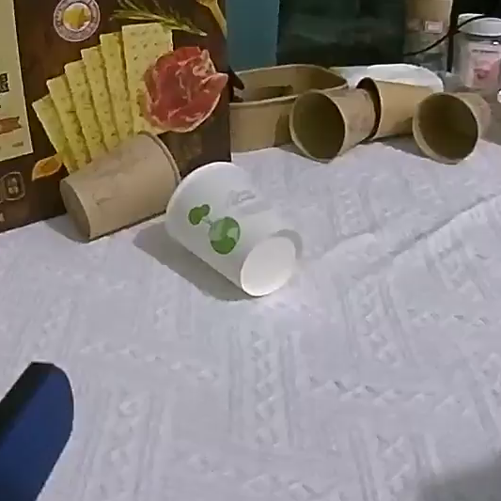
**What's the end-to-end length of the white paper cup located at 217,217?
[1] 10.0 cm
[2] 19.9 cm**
1

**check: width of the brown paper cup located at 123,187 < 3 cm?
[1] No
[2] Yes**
1

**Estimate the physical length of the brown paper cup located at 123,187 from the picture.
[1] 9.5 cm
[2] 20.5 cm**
1

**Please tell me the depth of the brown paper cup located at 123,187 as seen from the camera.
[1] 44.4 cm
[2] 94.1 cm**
1

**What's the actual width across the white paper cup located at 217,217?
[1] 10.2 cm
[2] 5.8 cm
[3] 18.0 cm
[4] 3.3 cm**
2

